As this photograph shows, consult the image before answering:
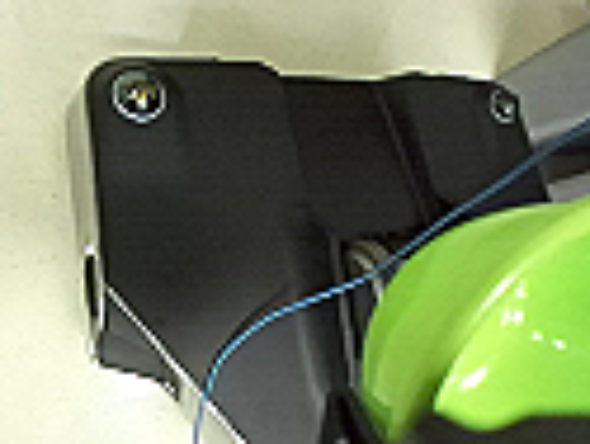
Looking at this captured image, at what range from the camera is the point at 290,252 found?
45.7 centimetres

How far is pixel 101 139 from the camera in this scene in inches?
16.94

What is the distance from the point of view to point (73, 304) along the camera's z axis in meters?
0.653

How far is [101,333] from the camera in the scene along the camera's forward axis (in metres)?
0.418

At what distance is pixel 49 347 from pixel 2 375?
0.226 ft

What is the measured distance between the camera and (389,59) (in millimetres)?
974

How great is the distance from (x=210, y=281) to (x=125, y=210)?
0.109 meters

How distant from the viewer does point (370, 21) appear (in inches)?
38.11

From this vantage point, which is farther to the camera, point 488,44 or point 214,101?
point 488,44

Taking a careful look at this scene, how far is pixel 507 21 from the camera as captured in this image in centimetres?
105.8

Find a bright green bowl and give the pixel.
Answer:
(564,314)

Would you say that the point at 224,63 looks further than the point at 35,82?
No

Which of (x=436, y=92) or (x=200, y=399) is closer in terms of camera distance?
(x=200, y=399)

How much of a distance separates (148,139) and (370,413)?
362 mm

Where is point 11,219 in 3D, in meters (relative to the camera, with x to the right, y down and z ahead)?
(-0.428, -0.004, 0.644)

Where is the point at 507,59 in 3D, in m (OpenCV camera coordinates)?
(0.530, -0.408, 1.072)

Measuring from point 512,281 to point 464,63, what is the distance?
1.021 meters

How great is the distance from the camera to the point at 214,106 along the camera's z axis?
483 mm
